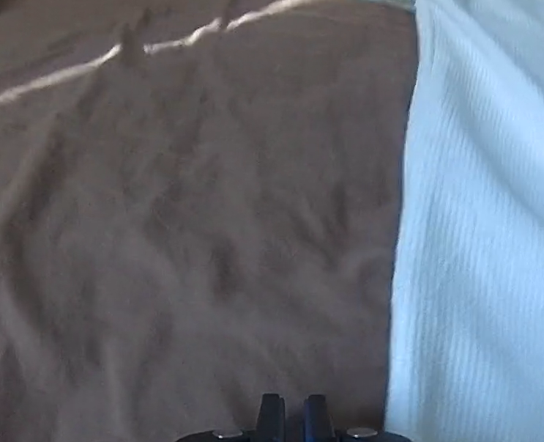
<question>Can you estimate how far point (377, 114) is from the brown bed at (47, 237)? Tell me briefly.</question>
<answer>About 189 millimeters, straight-line.</answer>
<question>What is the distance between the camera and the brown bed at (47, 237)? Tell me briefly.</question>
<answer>Around 233 millimeters.</answer>
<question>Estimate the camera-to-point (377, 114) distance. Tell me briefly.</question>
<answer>Looks like 306 millimeters.</answer>
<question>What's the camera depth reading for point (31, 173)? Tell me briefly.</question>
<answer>The camera is 265 millimeters from point (31, 173).</answer>
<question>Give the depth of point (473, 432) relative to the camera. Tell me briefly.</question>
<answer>It's 173 millimeters away.</answer>
